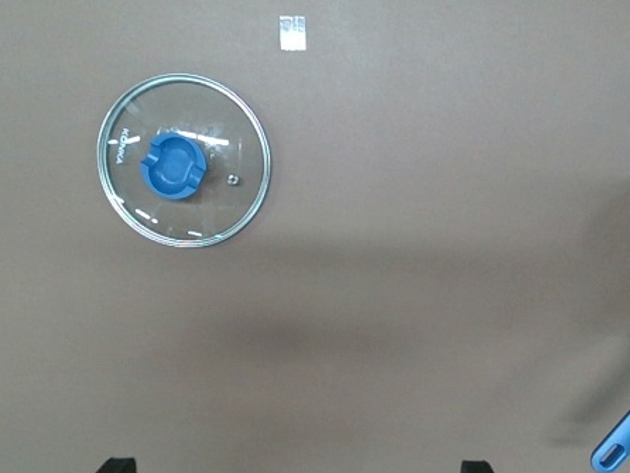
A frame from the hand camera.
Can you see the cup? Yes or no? No.
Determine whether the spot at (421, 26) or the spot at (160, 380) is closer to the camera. spot at (421, 26)
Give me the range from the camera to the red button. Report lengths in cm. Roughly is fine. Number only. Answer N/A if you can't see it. N/A
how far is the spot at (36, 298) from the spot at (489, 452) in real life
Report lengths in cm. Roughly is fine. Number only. 54
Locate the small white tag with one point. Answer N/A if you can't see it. (291, 31)
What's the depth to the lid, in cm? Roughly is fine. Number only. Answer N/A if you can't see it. 56
